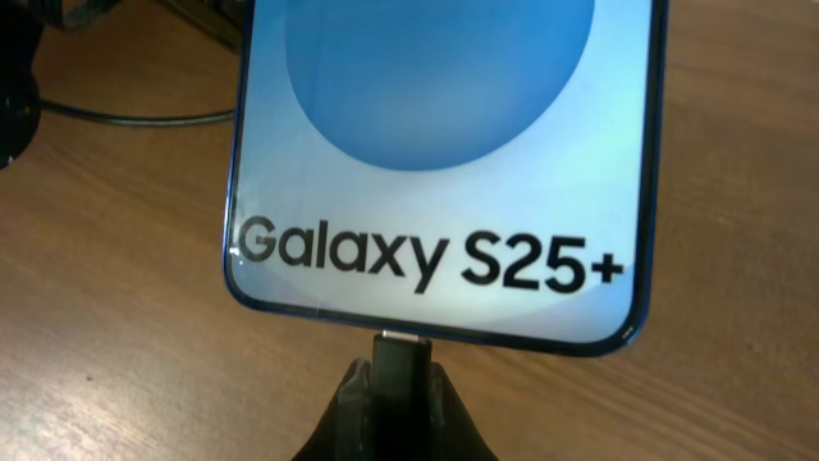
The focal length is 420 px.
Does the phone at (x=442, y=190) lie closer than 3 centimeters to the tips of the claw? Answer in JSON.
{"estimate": false}
